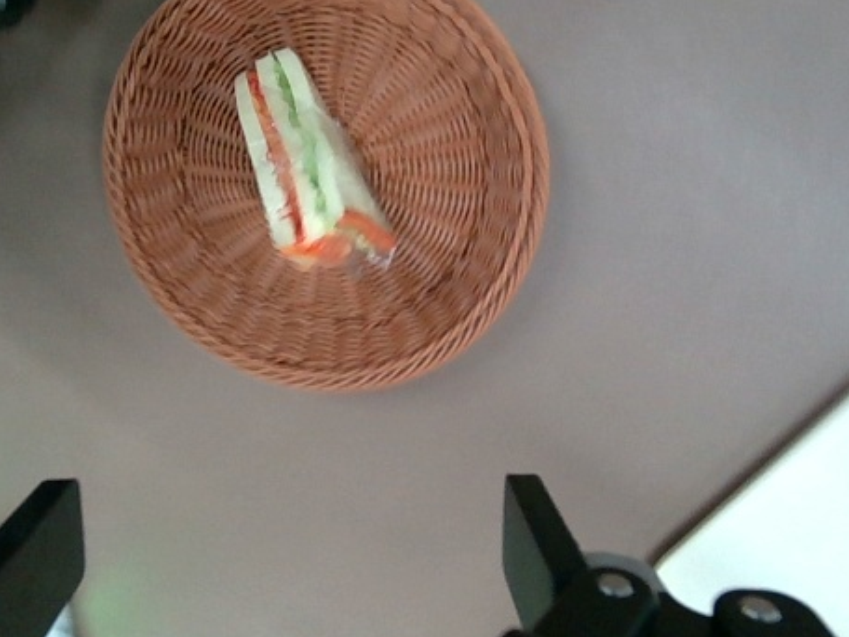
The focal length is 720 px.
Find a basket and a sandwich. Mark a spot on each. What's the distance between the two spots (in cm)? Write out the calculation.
Basket: at (451, 67), depth ≈ 48.4 cm
Sandwich: at (308, 162), depth ≈ 45.5 cm
Offset in the image plane ≈ 11.4 cm
Depth offset = 48.4 − 45.5 = 2.9 cm
Total distance = √(offset in the image plane² + depth offset²) = √(11.4² + 2.9²) = 11.8 cm
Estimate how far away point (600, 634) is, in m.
0.094
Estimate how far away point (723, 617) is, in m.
0.098
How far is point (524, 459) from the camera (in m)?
0.556
